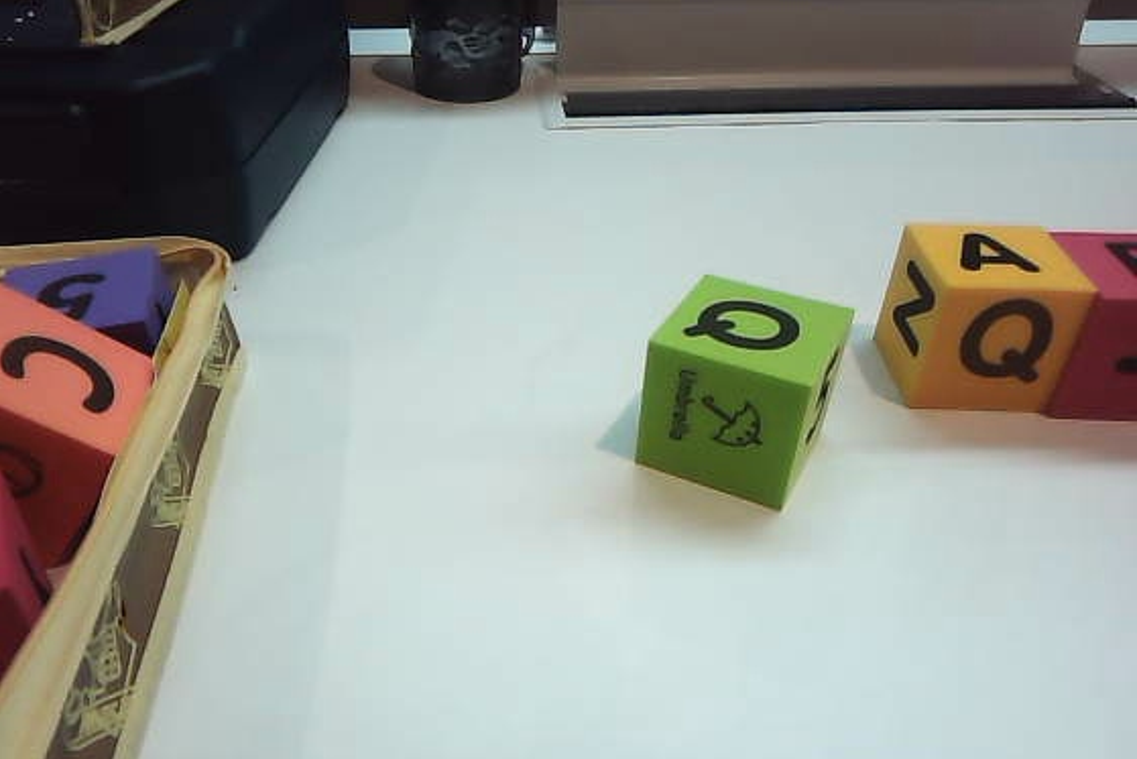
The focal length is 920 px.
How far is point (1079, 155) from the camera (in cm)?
53.2
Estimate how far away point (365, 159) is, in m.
0.535
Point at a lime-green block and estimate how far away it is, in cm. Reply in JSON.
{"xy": [745, 357], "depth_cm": 27.9}
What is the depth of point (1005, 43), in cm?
65.1
